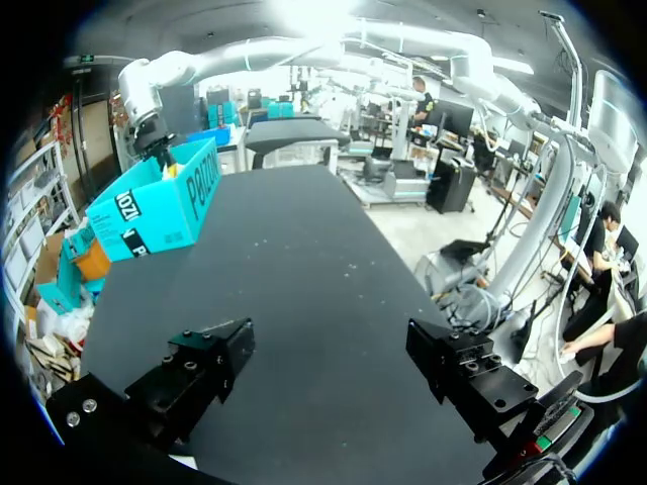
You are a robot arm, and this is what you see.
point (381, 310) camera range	31 cm
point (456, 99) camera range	373 cm
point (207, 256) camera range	38 cm
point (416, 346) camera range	10 cm
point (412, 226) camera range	183 cm
